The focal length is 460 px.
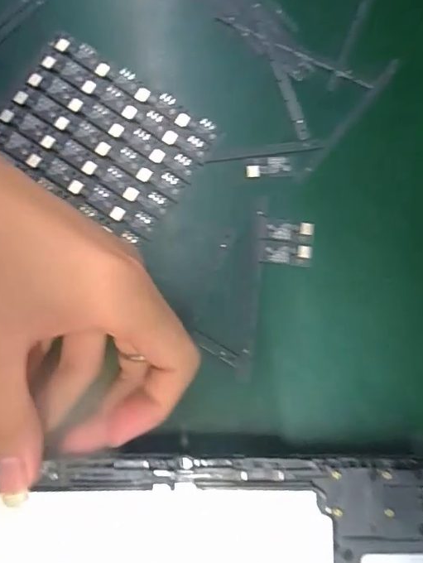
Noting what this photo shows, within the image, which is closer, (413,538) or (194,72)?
(413,538)

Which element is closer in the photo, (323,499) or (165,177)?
(323,499)

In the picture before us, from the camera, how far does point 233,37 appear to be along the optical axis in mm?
259

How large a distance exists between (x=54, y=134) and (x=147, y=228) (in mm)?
69

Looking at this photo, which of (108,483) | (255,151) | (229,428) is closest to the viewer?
(108,483)

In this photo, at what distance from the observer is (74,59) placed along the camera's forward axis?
24.8 cm

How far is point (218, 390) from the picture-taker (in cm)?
22.3

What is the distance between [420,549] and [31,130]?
0.868 feet

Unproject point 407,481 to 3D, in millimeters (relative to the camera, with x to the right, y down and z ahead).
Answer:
(84, 86, 198)

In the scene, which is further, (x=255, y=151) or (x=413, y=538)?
(x=255, y=151)

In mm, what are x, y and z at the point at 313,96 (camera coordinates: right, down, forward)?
(56, -101, 254)

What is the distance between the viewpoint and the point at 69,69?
24.6 centimetres

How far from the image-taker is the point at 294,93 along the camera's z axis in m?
0.254

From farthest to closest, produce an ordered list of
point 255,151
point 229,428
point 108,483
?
1. point 255,151
2. point 229,428
3. point 108,483

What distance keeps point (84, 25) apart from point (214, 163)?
10.3 cm

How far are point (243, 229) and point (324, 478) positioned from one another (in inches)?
4.81

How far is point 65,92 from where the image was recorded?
243 mm

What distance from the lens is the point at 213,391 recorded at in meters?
0.223

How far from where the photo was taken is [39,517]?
0.624 feet

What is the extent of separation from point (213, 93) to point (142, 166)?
58 millimetres

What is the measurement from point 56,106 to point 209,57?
88 mm

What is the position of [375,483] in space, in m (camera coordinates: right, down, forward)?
(0.070, 0.086, 0.197)

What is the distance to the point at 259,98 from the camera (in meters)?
0.251
